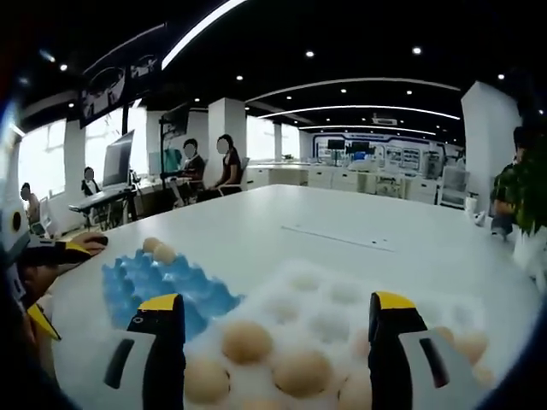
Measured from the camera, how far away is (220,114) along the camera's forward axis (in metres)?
4.011

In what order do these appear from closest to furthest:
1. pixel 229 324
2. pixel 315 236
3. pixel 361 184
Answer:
pixel 229 324
pixel 315 236
pixel 361 184

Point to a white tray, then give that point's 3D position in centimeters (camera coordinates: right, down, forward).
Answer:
(342, 303), at (7.1, 9.8, 16.7)

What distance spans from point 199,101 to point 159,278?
5181mm

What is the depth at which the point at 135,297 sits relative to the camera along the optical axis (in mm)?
147

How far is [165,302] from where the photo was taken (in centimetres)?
8.3

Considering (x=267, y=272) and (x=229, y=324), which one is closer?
(x=229, y=324)

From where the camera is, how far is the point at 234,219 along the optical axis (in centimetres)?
53.8

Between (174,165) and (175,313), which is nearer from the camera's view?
(175,313)

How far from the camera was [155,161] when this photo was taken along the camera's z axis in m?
3.267

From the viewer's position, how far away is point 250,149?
5.923m

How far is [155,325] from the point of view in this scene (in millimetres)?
61

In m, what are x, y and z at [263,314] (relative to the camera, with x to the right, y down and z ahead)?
(-0.012, 0.100, 0.156)

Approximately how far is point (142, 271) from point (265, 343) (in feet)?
0.765

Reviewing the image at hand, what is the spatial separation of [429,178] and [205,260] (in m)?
3.394

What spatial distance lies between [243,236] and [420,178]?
261.3cm

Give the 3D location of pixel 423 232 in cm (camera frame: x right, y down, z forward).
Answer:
(41.4, 5.8, 38.2)

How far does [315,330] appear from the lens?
134 millimetres
